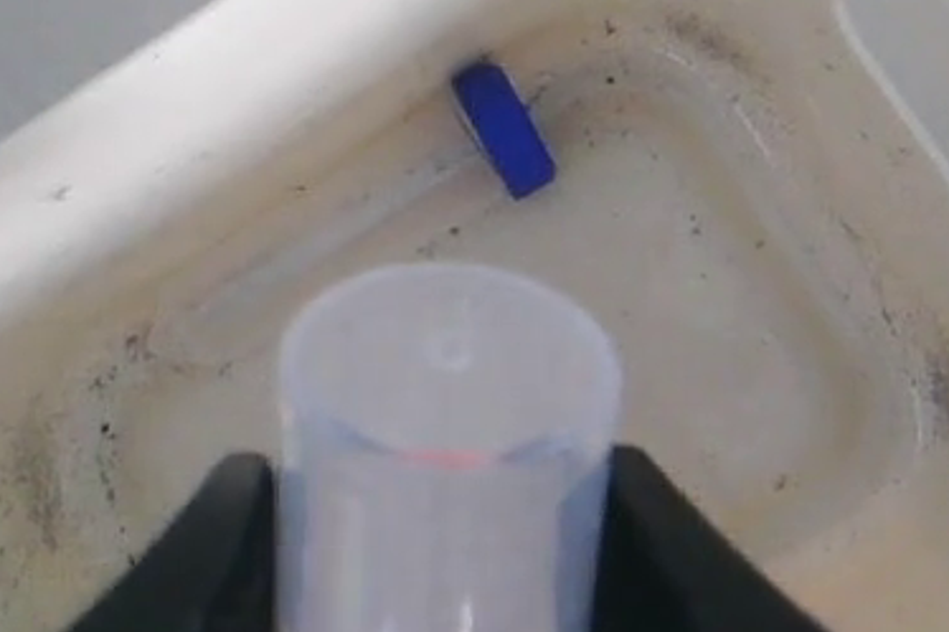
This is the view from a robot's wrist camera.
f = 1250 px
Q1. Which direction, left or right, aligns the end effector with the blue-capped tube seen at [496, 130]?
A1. I'd say right.

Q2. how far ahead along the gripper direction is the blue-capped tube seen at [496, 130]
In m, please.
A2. 0.199 metres along the approach axis.

